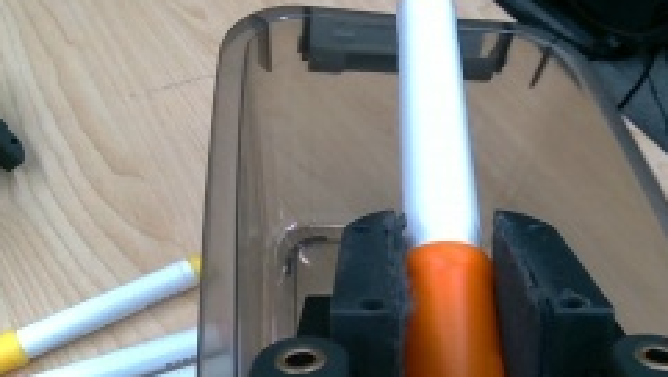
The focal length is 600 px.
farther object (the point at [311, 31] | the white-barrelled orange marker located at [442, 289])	the point at [311, 31]
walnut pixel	not visible
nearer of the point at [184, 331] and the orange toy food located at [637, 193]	not in frame
